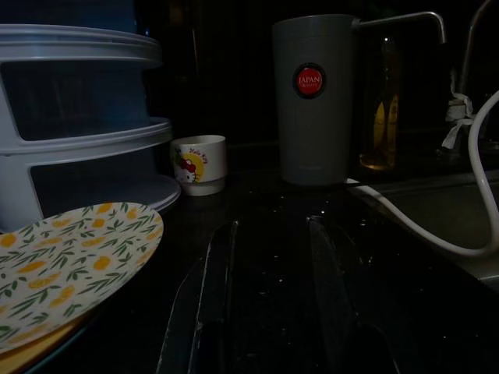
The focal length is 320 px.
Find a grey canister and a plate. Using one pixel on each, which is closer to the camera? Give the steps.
Grey canister: at (314, 46), depth ≈ 41.9 cm
Plate: at (66, 261), depth ≈ 27.4 cm
Compare the depths: 27.4 < 41.9
Closer to the camera: plate
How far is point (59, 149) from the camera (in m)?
0.321
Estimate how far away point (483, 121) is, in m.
0.426
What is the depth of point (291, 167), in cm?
49.4
